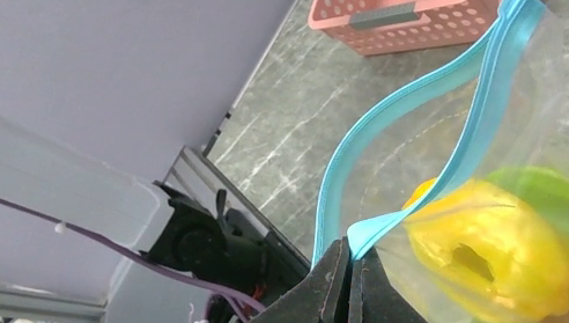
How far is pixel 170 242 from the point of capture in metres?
0.490

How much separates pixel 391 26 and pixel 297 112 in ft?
0.636

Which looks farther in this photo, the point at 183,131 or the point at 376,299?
the point at 183,131

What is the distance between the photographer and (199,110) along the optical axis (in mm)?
812

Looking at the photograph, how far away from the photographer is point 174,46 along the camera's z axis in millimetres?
758

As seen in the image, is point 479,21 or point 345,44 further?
point 345,44

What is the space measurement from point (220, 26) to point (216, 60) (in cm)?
5.1

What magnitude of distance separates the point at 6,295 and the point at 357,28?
606 mm

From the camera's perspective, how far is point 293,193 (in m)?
0.600

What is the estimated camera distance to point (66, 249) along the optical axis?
794 mm

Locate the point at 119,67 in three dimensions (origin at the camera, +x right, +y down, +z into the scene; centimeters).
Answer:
(-21.8, -12.6, 73.5)

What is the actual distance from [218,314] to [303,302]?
0.543 meters

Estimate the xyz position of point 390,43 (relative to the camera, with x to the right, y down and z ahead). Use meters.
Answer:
(0.115, -0.127, 0.535)

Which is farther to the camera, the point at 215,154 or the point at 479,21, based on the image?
the point at 215,154

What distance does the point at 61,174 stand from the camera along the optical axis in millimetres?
438

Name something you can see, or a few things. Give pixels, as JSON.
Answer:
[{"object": "yellow pepper", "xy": [492, 249]}]

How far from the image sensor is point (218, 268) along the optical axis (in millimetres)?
523

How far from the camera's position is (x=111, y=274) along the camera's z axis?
843mm
